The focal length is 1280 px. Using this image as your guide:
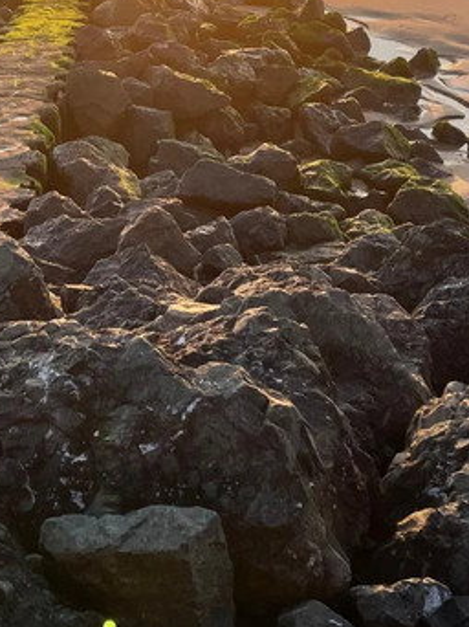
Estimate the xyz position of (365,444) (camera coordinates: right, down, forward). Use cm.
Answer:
(54, 54, 549)

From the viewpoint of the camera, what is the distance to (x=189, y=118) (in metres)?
12.8

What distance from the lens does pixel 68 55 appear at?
46.5ft

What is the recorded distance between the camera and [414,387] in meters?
5.90

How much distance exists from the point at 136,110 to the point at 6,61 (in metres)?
2.38

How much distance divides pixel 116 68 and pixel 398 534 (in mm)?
9672

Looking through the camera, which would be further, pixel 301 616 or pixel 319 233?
pixel 319 233

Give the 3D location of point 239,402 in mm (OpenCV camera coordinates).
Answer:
(14, 296, 4409)

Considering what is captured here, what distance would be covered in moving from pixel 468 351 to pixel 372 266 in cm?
219

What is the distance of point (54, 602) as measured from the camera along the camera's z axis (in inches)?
156

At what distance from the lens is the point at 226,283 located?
7.25m

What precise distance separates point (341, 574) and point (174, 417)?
2.47 ft

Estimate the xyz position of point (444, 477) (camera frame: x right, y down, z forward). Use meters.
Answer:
(0.80, 0.61, 5.03)

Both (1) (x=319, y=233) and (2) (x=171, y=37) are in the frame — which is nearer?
(1) (x=319, y=233)

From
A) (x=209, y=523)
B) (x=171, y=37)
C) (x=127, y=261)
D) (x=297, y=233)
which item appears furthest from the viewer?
(x=171, y=37)

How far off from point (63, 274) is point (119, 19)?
26.8ft

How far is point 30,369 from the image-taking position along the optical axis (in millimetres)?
4615

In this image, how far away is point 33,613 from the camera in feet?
12.7

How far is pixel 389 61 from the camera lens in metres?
15.9

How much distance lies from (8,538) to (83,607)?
322 mm

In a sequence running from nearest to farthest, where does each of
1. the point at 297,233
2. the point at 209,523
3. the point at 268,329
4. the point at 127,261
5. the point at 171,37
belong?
the point at 209,523 < the point at 268,329 < the point at 127,261 < the point at 297,233 < the point at 171,37

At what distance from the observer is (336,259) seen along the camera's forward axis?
931 centimetres

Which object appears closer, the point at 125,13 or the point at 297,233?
the point at 297,233
